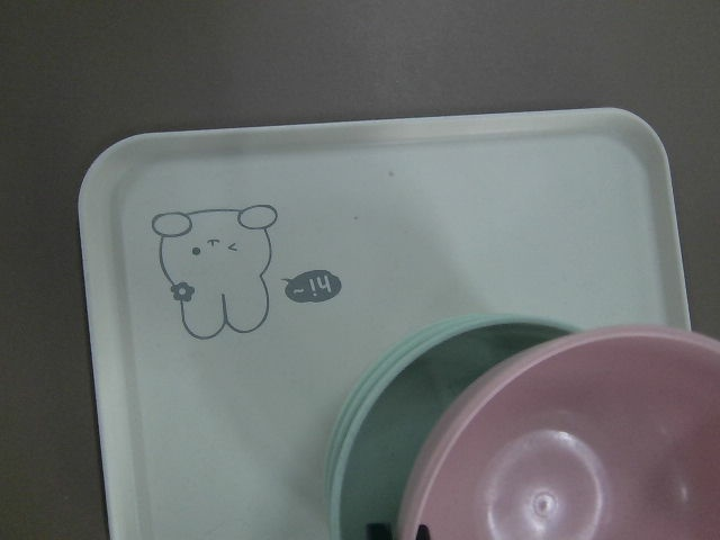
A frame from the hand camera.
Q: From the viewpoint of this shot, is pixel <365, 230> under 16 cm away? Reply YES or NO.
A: NO
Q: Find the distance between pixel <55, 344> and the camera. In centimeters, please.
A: 24.3 cm or so.
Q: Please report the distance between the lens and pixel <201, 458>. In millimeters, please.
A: It's 251 mm away.
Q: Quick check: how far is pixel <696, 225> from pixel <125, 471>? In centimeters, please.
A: About 33.5 cm apart.
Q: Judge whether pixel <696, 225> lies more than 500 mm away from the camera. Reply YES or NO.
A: NO
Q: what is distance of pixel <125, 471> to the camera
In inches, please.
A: Maybe 9.5 in.
